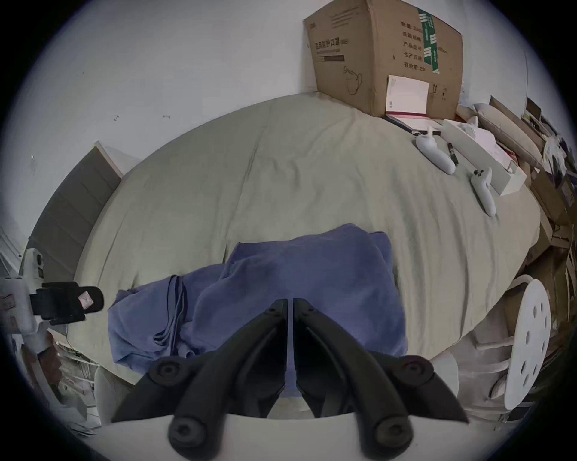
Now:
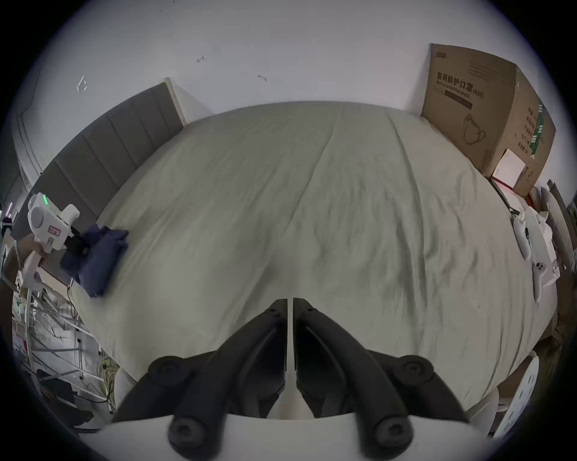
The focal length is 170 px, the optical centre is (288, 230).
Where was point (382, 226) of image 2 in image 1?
[206, 208]
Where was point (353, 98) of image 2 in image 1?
[247, 102]
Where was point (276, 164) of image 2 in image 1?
[160, 192]
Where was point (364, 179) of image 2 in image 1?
[208, 177]
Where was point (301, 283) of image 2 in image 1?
[154, 265]
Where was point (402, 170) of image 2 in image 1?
[248, 152]
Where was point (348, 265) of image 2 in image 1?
[177, 246]
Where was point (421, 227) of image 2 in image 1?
[242, 195]
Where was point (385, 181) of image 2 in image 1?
[225, 171]
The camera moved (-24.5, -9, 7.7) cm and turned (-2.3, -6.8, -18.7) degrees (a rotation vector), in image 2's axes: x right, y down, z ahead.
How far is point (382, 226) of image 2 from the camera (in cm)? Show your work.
Same point in image 1: (206, 208)
Lens distortion: too large to triangulate
Depth ≈ 24.0 cm
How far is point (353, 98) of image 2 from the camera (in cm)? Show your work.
Same point in image 1: (247, 102)
Lens distortion: too large to triangulate
Depth ≈ 69.7 cm
